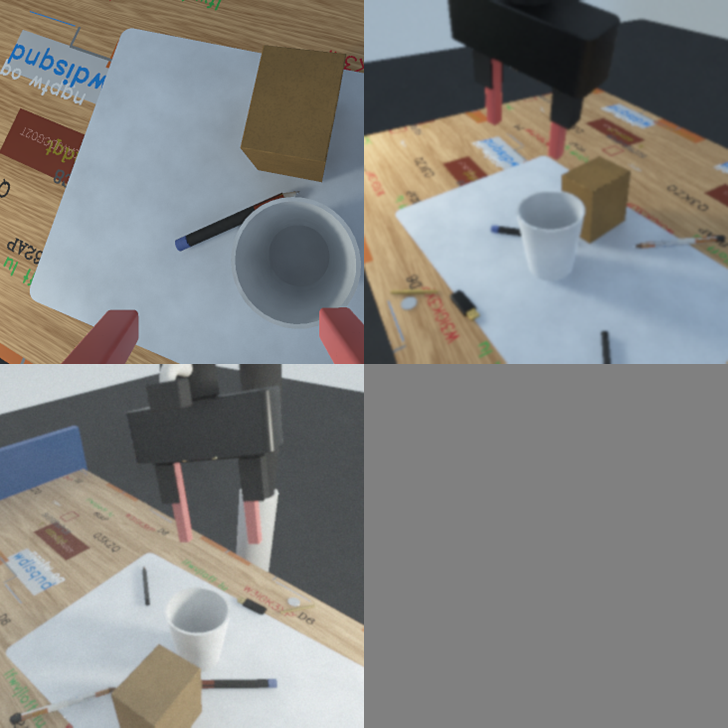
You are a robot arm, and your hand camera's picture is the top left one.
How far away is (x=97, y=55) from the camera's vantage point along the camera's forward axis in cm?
44.7

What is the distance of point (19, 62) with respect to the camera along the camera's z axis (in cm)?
48.3

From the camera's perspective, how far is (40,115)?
0.460 meters

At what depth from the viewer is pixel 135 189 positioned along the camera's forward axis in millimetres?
404

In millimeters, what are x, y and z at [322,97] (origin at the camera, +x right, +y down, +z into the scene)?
(103, -61, 258)

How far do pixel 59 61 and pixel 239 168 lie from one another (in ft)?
0.845

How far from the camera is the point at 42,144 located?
17.82 inches

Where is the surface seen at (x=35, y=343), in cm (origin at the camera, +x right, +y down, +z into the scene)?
(-14.9, 16.7, 41.6)

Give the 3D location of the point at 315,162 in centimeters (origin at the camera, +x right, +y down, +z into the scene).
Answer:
(9.7, -1.4, 25.8)

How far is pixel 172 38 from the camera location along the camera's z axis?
16.41 inches

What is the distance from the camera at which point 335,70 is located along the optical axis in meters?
0.258

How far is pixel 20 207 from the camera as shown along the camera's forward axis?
449 millimetres

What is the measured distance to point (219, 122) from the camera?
0.383 metres
